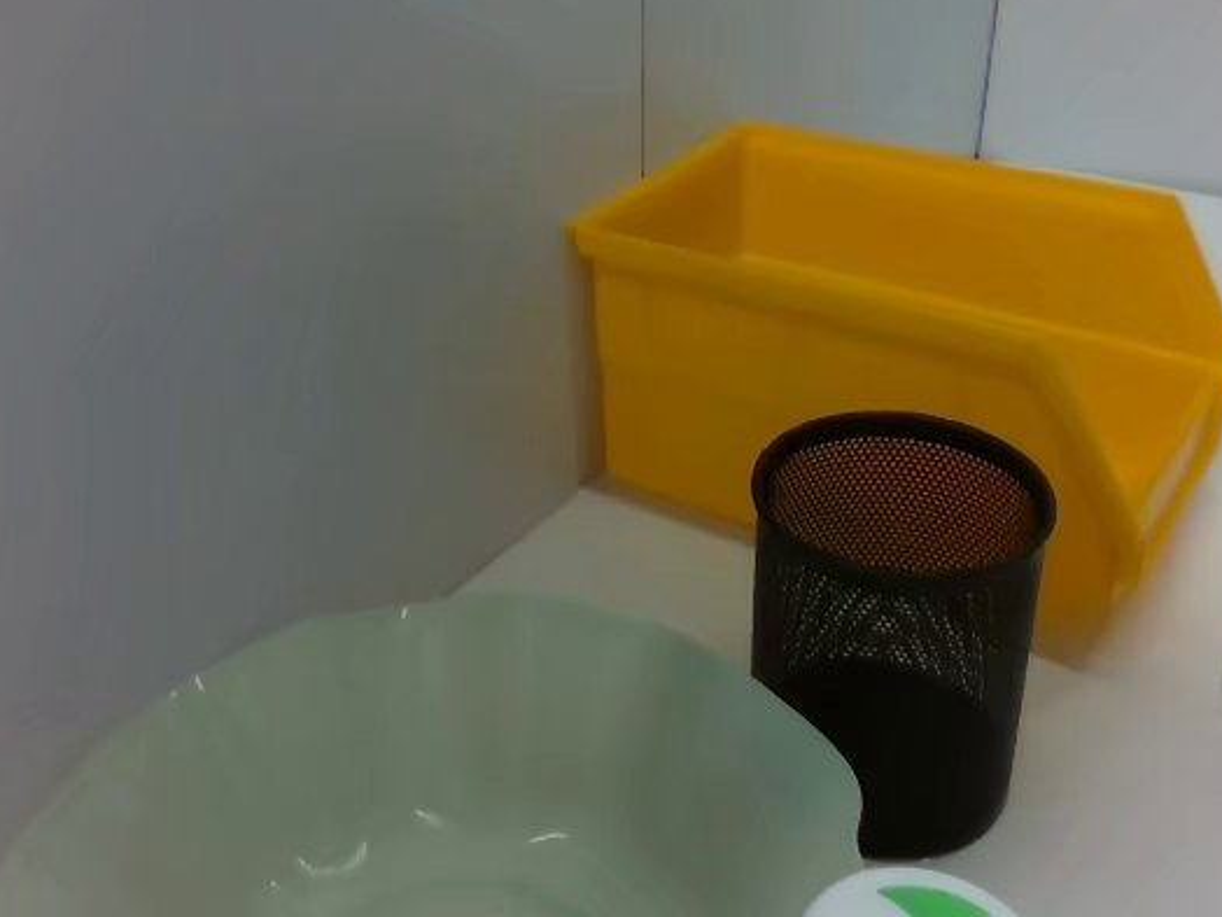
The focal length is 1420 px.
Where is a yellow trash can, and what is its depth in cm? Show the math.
Pixel: (1031, 276)
Endpoints: (589, 214), (1207, 463)
Size in pixels = √((1207 - 589)² + (463 - 214)²) = 666 px
Physical size ≈ 25.0 cm
Depth = focal length · physical size / size in pixels = 1420 · 25.0 / 666 = 53.3 cm
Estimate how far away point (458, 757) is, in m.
0.426
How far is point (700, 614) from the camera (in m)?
0.518
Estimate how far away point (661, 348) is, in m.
0.536
